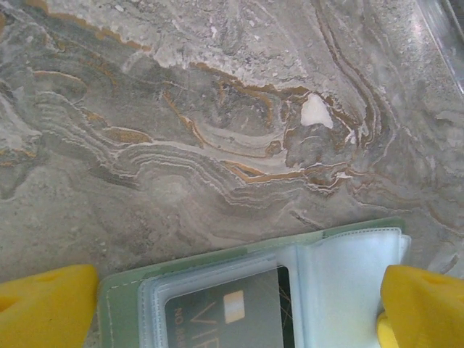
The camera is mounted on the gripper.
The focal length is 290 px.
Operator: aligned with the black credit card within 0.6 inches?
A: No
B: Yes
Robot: A
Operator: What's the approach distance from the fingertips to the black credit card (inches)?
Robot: 0.4 inches
